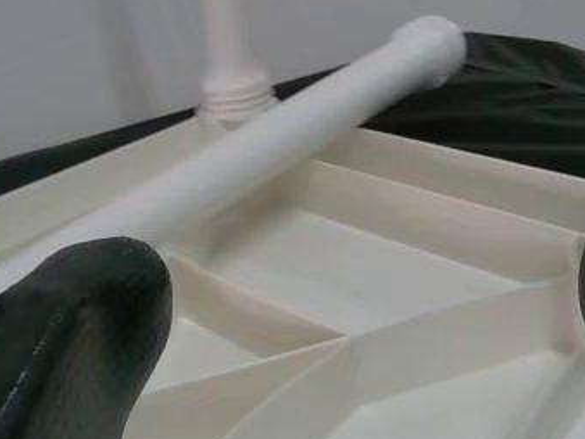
### Identify whichever of the spot at pixel (23,310) and the leg seen at (276,137) lies farther from the camera.
The leg seen at (276,137).

### What's the range from the camera to the spot at pixel (314,168)?
About 40.4cm.

### Checking: how far is the spot at pixel (340,154) from my camera right now?
About 41.4cm.

### Report the depth value at the spot at pixel (132,306).
About 8.8cm.

